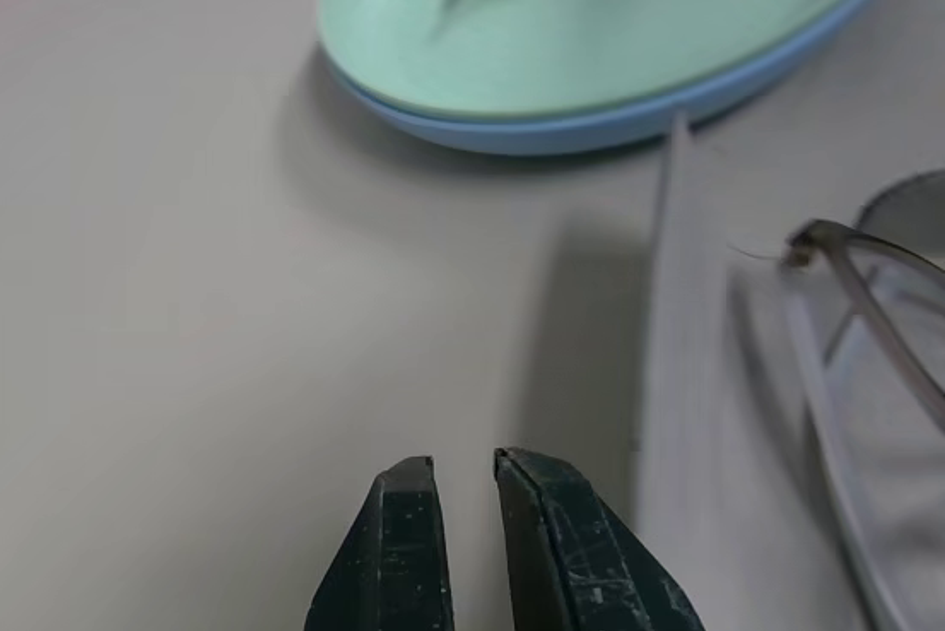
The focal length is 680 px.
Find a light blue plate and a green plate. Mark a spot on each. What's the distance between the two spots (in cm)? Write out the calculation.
Light blue plate: pixel (646, 118), depth ≈ 18.3 cm
Green plate: pixel (438, 50), depth ≈ 24.2 cm
Difference across the image ≈ 7.3 cm
Depth difference = 24.2 - 18.3 = 5.9 cm
Distance = sqrt(difference across the image^2 + depth difference^2) = sqrt(7.3^2 + 5.9^2) = 9.4 cm
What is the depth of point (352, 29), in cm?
24.9
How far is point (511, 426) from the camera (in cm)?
16.6
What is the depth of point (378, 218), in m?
0.21
